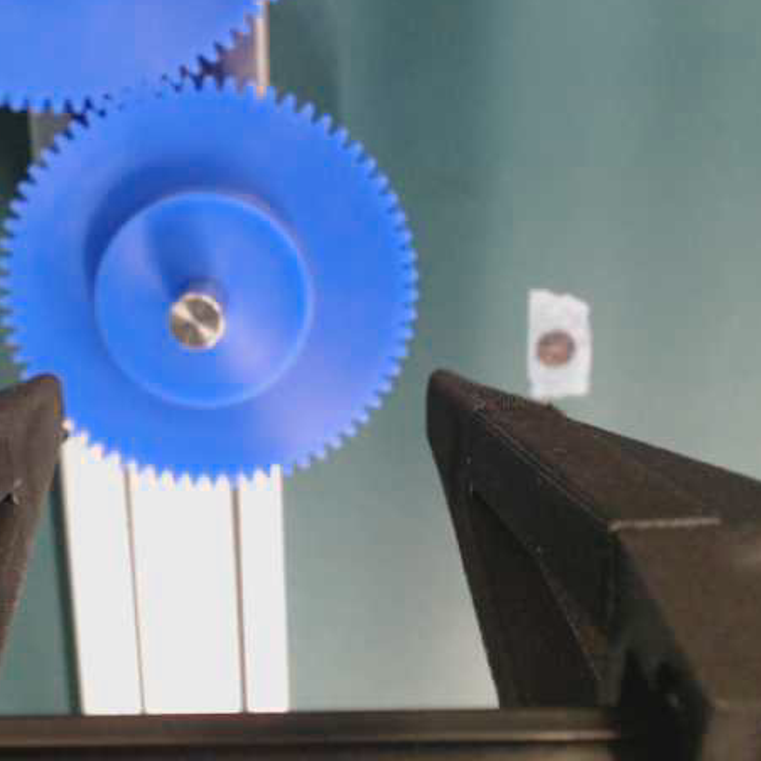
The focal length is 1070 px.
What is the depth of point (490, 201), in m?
0.31
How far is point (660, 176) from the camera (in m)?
0.30
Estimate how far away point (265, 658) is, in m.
0.34
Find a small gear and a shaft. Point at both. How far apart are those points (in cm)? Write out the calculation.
Small gear: pixel (206, 280), depth ≈ 24.8 cm
Shaft: pixel (196, 318), depth ≈ 23.4 cm
Gap in the image plane ≈ 0.9 cm
Depth gap = 24.8 - 23.4 = 1.4 cm
Total distance = sqrt(gap in the image plane^2 + depth gap^2) = sqrt(0.9^2 + 1.4^2) = 1.7 cm
